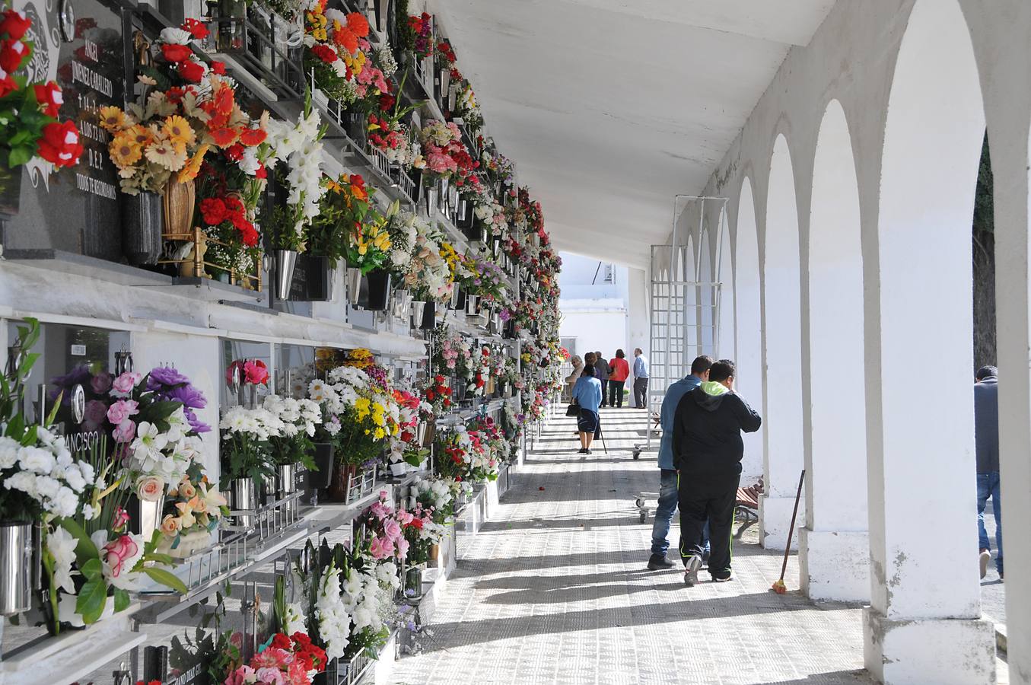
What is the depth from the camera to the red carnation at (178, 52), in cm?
274.0
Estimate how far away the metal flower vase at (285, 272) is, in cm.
373.4
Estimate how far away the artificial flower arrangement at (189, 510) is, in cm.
266.4
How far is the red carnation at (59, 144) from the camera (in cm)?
189.8
